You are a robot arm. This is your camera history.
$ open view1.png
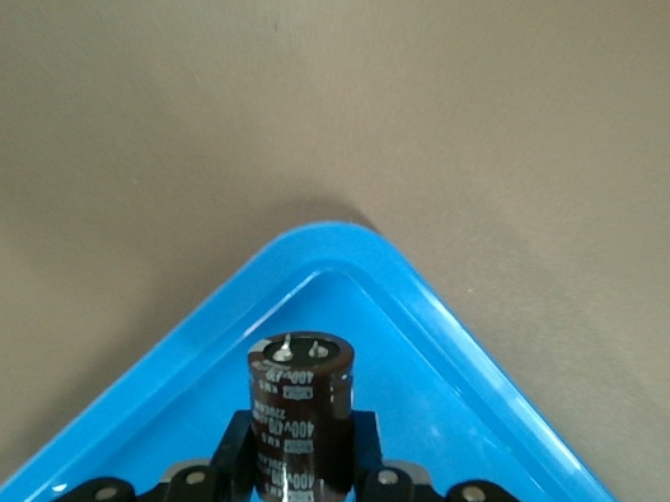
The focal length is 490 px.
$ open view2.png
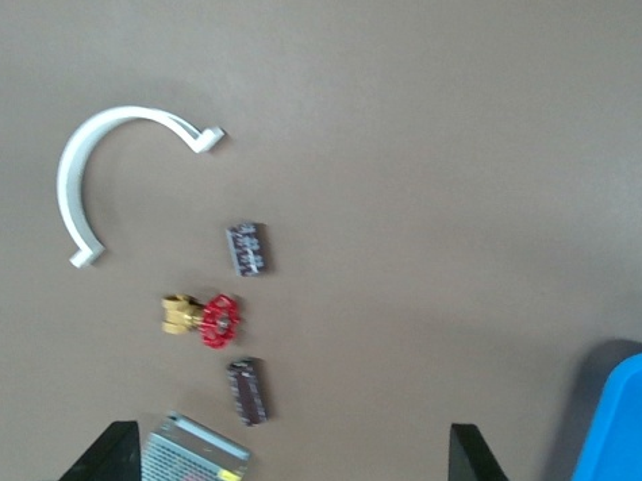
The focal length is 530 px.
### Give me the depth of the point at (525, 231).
0.471 meters.

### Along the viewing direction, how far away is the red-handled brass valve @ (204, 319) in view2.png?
0.484 meters.

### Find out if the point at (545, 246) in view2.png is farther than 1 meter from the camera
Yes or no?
No.

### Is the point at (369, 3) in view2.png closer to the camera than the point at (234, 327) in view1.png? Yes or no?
No.

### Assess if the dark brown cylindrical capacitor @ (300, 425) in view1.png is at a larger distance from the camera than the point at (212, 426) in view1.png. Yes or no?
No.

